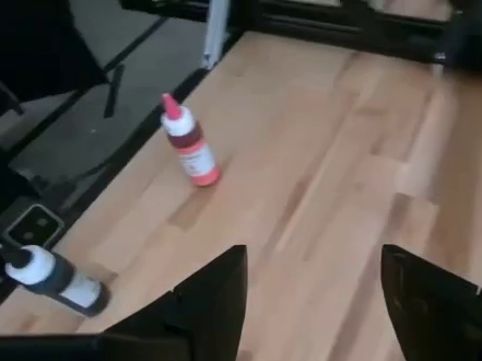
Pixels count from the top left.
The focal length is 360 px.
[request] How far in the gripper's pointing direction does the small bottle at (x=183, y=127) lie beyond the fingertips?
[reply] 0.24 metres
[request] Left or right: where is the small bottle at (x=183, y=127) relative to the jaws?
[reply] left
